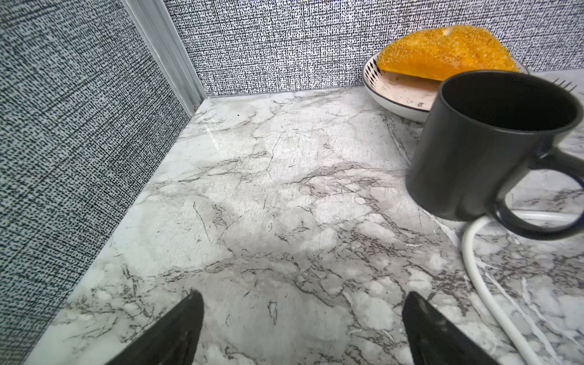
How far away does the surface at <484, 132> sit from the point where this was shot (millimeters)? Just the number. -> 130
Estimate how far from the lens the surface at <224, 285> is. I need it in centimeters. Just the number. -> 18.3
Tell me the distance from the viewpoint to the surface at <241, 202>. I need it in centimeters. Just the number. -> 23.7
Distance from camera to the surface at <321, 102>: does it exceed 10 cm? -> Yes.
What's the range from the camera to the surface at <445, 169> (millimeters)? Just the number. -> 165
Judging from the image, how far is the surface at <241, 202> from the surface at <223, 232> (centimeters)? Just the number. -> 3.8
